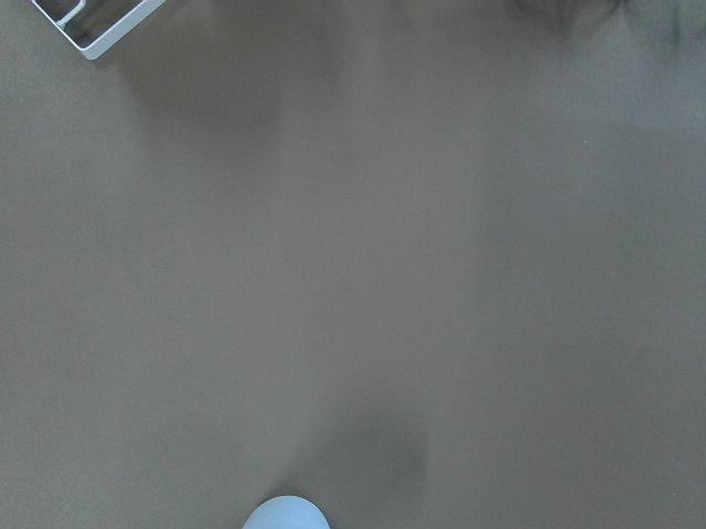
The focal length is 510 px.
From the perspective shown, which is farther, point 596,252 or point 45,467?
point 596,252

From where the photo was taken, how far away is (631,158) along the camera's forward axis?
14.96 inches

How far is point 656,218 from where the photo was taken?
37.9cm

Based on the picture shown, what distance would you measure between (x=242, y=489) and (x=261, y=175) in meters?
0.209

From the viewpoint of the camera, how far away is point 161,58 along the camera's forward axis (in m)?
0.349

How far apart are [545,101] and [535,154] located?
0.133 ft

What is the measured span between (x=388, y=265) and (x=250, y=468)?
164 mm

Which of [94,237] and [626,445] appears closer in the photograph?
[94,237]

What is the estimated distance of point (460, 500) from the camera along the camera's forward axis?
350 millimetres

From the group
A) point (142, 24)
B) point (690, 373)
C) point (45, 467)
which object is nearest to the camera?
point (45, 467)

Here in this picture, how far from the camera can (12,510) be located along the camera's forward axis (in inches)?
12.63

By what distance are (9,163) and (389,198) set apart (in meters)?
0.253

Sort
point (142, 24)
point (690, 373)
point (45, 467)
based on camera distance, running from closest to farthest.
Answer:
point (45, 467), point (142, 24), point (690, 373)

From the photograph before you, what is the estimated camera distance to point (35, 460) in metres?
0.324

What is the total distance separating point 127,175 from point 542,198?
11.35 inches

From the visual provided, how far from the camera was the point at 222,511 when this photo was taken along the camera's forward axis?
33.4 cm

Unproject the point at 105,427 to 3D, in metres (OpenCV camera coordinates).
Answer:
(-0.160, 0.103, 0.330)

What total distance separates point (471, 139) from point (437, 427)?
20.4 cm

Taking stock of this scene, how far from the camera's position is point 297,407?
34.3 cm

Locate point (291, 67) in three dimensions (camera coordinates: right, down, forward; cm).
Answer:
(-4.3, -13.9, 35.8)

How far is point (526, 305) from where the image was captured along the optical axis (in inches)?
14.33

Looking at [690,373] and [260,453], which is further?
[690,373]

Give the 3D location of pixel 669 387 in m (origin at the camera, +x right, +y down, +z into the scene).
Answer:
(0.229, 0.087, 0.371)
